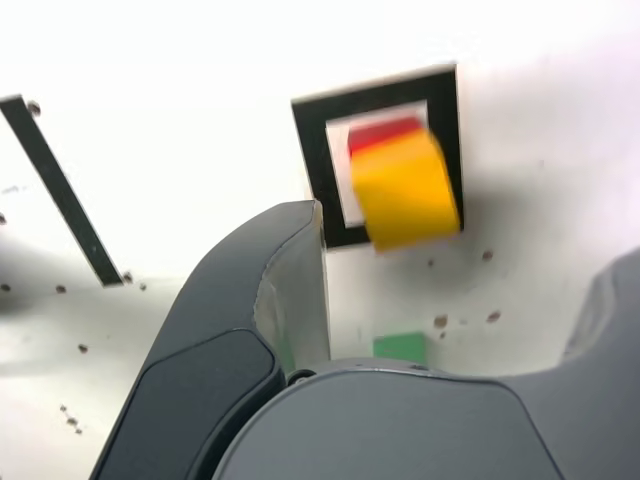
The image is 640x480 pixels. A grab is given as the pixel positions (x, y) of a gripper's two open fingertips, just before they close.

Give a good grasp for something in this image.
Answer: [[343, 199], [460, 162]]

